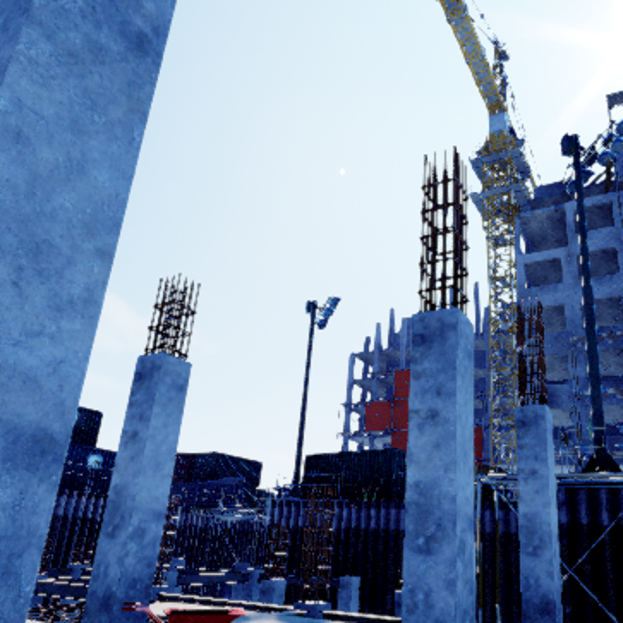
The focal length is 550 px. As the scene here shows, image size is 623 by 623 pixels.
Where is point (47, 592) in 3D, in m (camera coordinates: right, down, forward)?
(-7.42, 8.18, 16.64)

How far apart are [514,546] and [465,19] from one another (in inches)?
2046

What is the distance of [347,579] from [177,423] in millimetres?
15684

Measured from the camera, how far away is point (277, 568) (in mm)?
18529

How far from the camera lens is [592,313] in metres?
15.3

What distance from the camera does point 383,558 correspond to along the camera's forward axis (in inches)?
927

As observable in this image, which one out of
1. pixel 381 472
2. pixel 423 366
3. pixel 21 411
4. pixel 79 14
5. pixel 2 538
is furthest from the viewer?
pixel 381 472

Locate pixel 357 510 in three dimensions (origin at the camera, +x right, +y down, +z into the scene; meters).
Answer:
(2.31, 9.44, 25.17)

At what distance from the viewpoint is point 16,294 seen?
2283 millimetres

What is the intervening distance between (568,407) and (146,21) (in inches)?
1524

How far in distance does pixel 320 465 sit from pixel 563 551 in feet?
58.0

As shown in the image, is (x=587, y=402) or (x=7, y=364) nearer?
(x=7, y=364)

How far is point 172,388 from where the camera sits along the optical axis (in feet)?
30.5

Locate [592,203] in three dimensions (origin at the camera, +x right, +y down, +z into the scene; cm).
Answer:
(2208, -836, 4059)

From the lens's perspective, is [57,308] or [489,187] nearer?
[57,308]

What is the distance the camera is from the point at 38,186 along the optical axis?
95.9 inches

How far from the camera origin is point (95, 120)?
271cm

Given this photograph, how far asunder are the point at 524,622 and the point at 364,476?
60.1 ft

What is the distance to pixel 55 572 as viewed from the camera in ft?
75.3

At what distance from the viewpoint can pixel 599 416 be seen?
14035 millimetres

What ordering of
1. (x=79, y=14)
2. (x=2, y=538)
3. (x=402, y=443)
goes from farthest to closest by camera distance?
(x=402, y=443)
(x=79, y=14)
(x=2, y=538)

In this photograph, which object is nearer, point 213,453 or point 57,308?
point 57,308

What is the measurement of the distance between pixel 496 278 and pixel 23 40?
5660 cm
